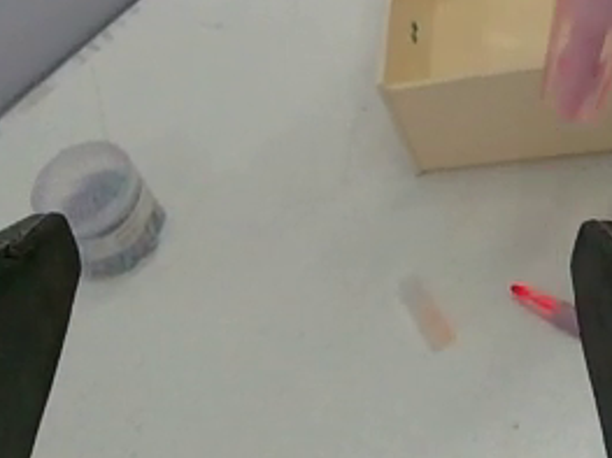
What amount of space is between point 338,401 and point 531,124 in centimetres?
16.3

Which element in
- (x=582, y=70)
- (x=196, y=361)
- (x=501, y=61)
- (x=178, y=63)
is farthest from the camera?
(x=178, y=63)

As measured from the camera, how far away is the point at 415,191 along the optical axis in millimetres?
487

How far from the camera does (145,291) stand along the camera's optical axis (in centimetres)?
51.2

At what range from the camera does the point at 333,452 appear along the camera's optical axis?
1.384ft

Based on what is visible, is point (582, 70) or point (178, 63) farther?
point (178, 63)

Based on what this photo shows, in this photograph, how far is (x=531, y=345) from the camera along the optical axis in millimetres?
416

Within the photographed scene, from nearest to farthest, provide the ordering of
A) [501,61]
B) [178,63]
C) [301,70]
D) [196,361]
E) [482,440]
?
[482,440]
[196,361]
[501,61]
[301,70]
[178,63]

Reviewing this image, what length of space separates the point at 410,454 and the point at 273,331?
0.10 metres

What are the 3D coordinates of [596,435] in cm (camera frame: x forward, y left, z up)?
(38.5, -12.2, -8.6)

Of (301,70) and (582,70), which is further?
(301,70)

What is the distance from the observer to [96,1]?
0.68 meters

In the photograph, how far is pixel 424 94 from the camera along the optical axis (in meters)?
0.44

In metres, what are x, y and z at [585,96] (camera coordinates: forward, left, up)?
(0.294, -0.092, 0.044)

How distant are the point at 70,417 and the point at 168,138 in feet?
0.60

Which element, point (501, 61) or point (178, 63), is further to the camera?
point (178, 63)

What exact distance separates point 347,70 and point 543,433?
10.09 inches

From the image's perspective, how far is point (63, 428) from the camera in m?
0.48

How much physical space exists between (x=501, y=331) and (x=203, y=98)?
258 millimetres

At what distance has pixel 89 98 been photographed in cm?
62.5

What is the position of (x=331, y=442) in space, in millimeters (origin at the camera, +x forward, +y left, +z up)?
(425, -12, -96)

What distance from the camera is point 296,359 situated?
17.93 inches

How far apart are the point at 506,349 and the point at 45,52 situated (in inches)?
16.77
